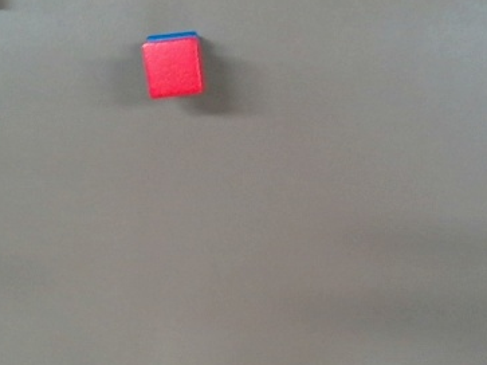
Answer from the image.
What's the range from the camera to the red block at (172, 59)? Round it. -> 50cm
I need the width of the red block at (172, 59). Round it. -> 6cm
